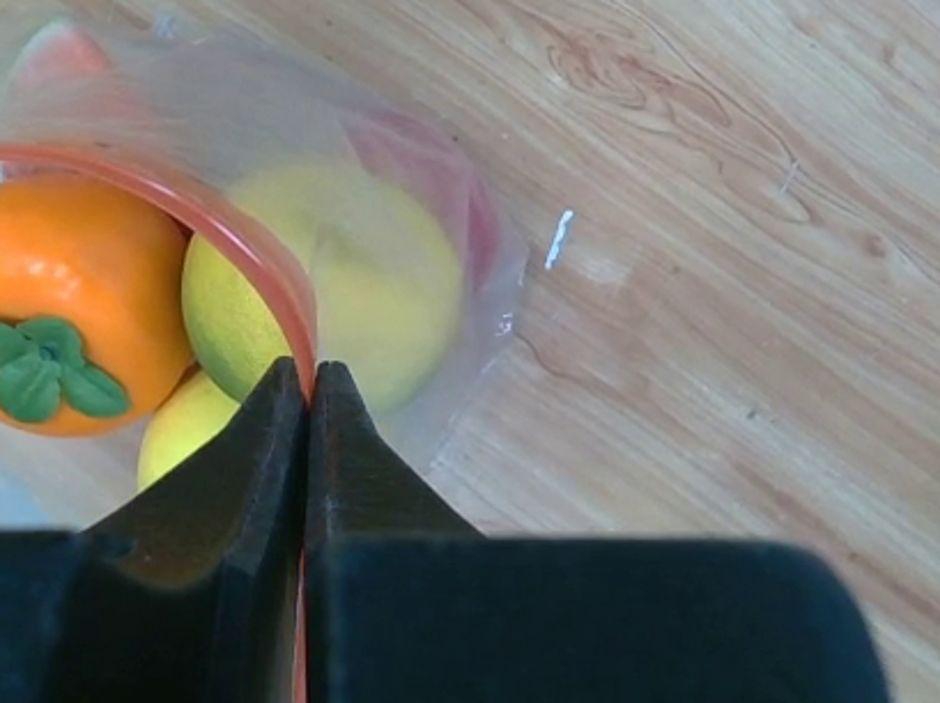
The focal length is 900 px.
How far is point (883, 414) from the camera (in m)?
0.37
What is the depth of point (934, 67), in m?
0.38
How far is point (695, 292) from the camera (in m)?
0.37
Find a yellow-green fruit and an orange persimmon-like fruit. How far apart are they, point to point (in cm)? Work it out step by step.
Yellow-green fruit: at (380, 260), depth ≈ 23.8 cm
Orange persimmon-like fruit: at (51, 283), depth ≈ 23.3 cm
Difference across the image ≈ 8.6 cm
Depth difference = 23.8 - 23.3 = 0.5 cm
Total distance = √(difference across the image² + depth difference²) = √(8.6² + 0.5²) = 8.6 cm
